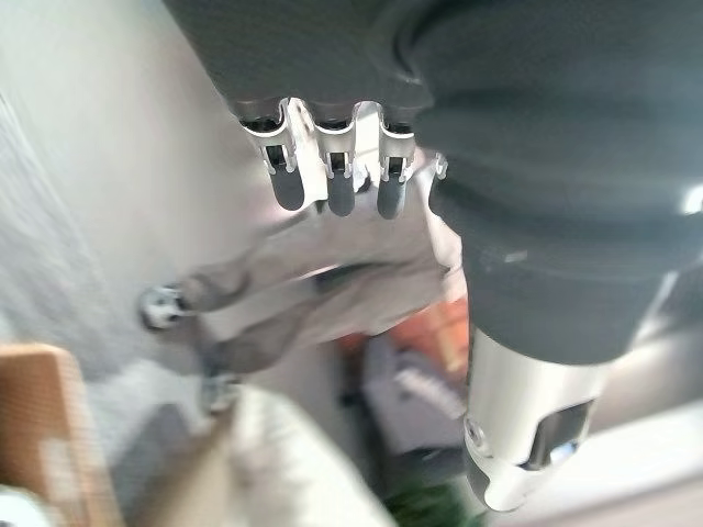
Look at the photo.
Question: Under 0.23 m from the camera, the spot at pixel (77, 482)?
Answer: No.

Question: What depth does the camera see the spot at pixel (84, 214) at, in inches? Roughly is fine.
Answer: Approximately 31 in.

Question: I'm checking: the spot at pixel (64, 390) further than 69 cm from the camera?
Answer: No.

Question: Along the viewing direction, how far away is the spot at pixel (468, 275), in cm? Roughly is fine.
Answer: The spot at pixel (468, 275) sits about 8 cm away.

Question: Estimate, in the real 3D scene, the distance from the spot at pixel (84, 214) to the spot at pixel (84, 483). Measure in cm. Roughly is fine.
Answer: The distance is about 67 cm.

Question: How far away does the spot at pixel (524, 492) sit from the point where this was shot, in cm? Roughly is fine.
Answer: It's about 10 cm away.

